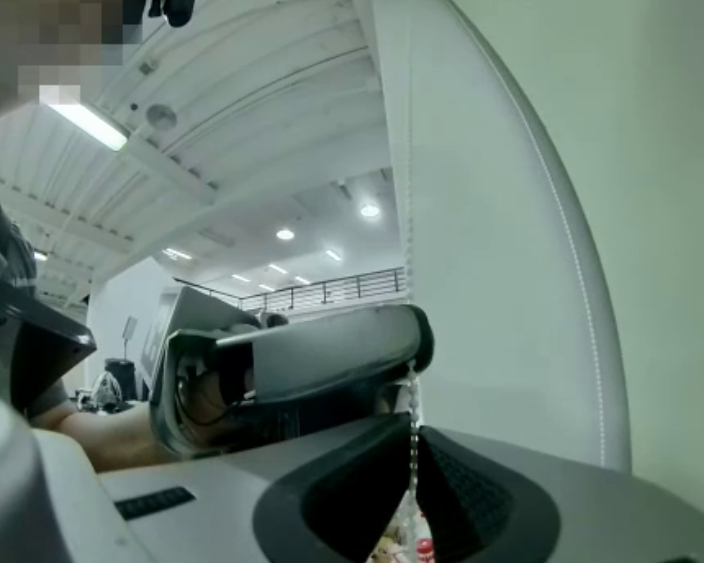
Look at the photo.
the surface at (411, 125) to the surface at (418, 139) straight line:
0.037 metres.
camera depth of the surface at (411, 125):
0.348 metres.
distance from camera to the surface at (418, 139):
0.334 metres.
measured depth of the surface at (514, 470):
0.051 metres.
depth at the surface at (452, 405):
0.221 metres.
the surface at (532, 218) depth value:
0.244 metres.
the surface at (287, 138) depth (from camera):
1.778 metres.
